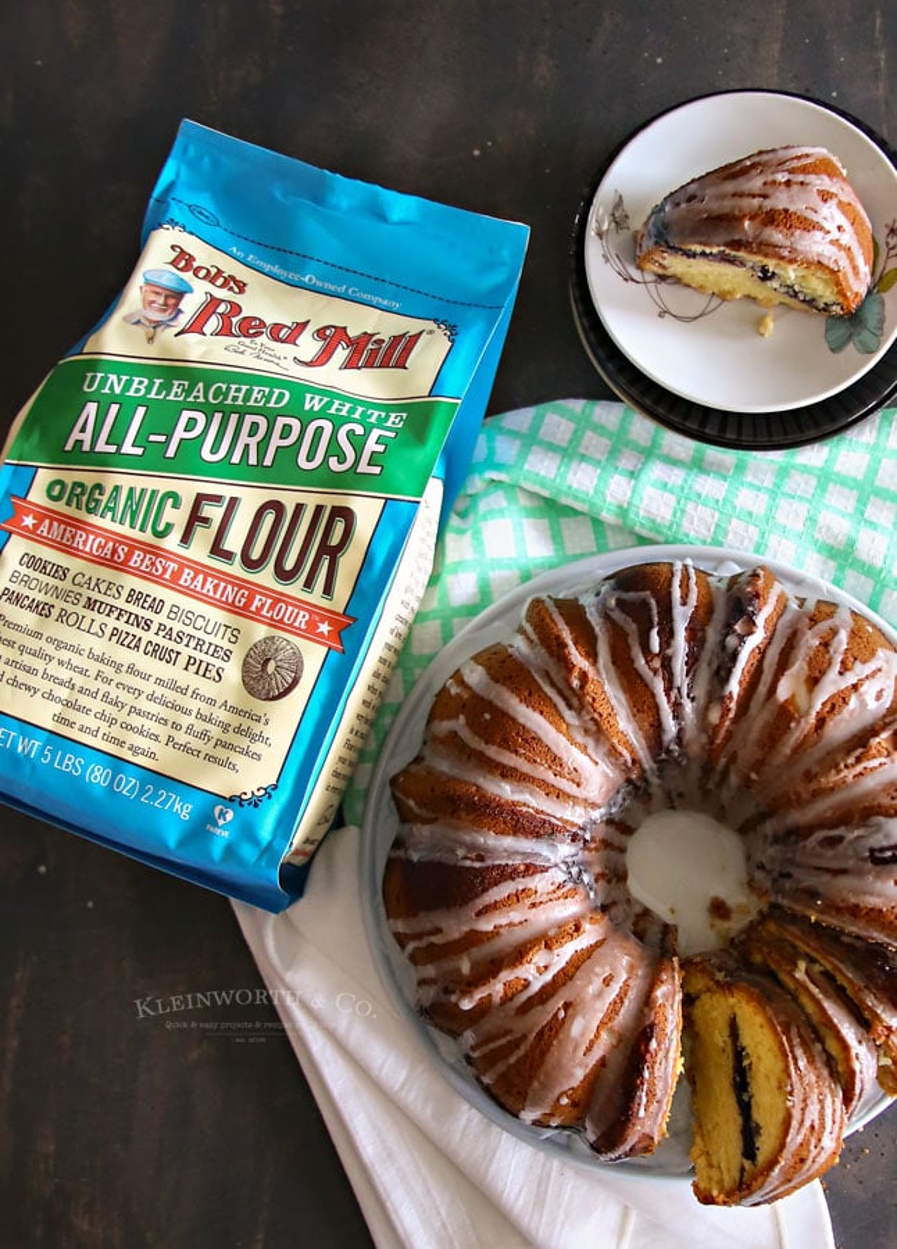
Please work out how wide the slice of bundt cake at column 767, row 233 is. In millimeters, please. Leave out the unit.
65
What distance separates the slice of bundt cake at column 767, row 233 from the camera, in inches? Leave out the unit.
27.2
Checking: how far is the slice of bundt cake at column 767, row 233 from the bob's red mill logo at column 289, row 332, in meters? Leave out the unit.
0.206
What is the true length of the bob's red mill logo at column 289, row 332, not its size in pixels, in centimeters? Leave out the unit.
10.8
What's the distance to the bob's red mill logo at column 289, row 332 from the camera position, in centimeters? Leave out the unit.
68.8
